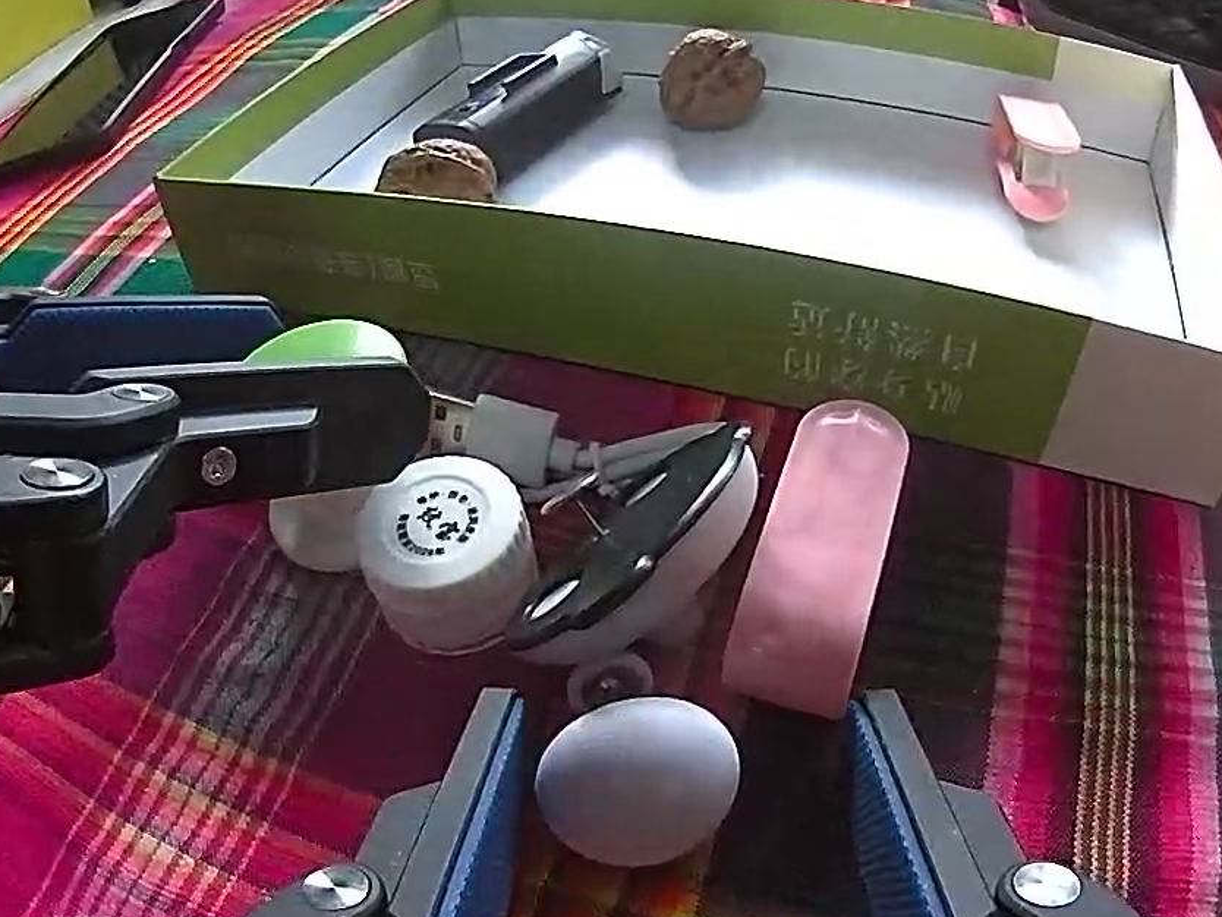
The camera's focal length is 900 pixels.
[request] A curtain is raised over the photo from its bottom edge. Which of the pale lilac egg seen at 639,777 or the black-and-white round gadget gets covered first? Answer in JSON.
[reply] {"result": "the pale lilac egg"}
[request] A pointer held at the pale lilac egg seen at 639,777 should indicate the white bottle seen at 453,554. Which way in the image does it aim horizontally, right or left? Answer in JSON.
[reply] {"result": "left"}
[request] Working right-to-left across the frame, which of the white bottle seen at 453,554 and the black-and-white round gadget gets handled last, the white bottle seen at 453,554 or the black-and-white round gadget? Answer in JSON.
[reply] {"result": "the white bottle"}
